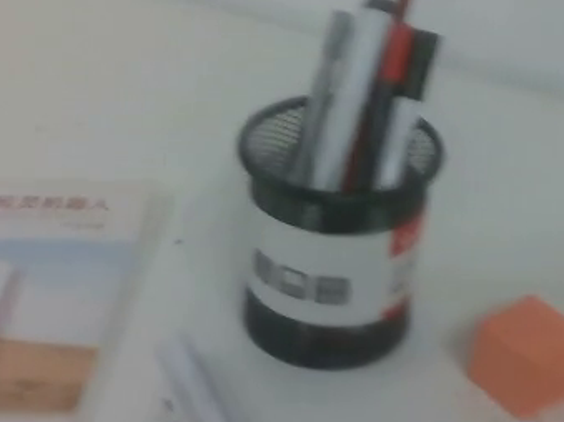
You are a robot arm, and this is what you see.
Q1. Along the optical axis, what's the offset from the black cap at pixel column 420, row 65 to the spot at column 190, row 49? Use cm.
A1. 31.9

Q2. Okay, the spot at column 503, row 353 versus the spot at column 411, row 306: which one's closer to the camera?
A2. spot at column 503, row 353

Q3. The spot at column 479, row 213 vs the spot at column 29, row 37, which is nearer the lens?
A3. spot at column 479, row 213

Q4. Is the spot at column 380, row 153 or is the spot at column 433, row 294 the farther one from the camera?
A4. spot at column 433, row 294

Q5. How far is the black cap at pixel column 420, row 65 away from the spot at column 380, row 153? Use cm.
A5. 4.4

Q6. What is the Euclidean distance between the spot at column 190, row 49 and the spot at column 479, row 213? Use cm.
A6. 29.1

Q7. Now find how far the spot at column 503, row 353 is from the spot at column 29, row 37. Use cm.
A7. 48.9

